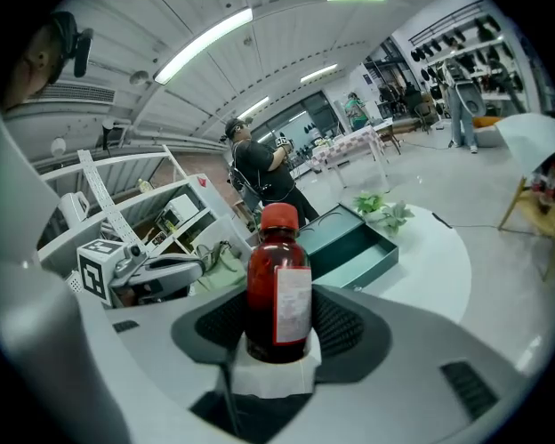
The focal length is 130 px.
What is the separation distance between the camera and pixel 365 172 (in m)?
2.08

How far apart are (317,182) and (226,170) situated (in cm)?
295.6

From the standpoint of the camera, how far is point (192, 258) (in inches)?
6.93

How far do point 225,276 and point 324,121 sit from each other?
18.403 ft

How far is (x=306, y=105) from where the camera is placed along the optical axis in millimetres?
3831

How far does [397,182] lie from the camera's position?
1.34 metres

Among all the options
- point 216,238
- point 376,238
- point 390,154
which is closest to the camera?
point 376,238

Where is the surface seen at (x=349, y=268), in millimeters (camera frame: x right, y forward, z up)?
(182, 308, -119)

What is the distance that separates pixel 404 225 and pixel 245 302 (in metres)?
0.42

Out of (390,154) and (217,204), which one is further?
(390,154)

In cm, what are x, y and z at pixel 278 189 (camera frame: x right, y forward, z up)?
(1.1, 108.3, 26.5)

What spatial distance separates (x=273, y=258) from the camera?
0.276 ft

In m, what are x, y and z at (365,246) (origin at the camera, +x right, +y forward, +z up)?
(0.240, 0.323, -0.069)

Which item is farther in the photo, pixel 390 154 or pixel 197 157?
pixel 197 157

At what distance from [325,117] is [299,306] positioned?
5.83 m

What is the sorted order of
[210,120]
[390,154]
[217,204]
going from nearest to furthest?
[217,204], [390,154], [210,120]

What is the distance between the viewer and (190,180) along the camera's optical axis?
146.6 cm

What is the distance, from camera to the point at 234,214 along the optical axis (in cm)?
204.9

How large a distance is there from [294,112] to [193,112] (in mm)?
3430

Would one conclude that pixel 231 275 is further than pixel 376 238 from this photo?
Yes

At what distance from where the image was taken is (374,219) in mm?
315

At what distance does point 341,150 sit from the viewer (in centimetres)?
134.6

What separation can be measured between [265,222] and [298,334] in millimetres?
82
